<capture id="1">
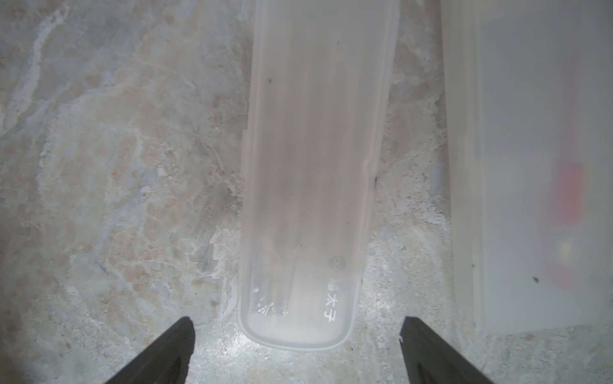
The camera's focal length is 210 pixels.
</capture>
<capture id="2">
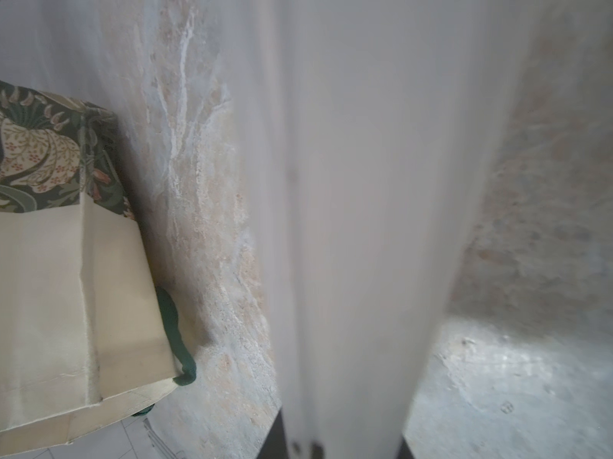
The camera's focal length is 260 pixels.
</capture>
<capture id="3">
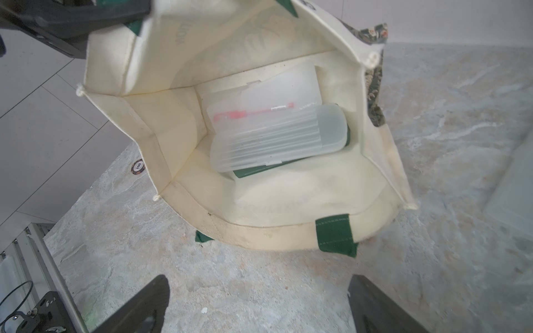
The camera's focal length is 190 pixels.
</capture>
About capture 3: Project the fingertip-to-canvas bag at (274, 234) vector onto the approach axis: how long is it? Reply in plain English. Looks like 0.130 m.
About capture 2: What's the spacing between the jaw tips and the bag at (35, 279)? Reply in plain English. Around 0.239 m, I'd say.
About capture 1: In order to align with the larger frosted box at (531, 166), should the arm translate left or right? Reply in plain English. Right, no doubt.
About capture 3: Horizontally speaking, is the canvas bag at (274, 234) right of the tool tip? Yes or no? Yes
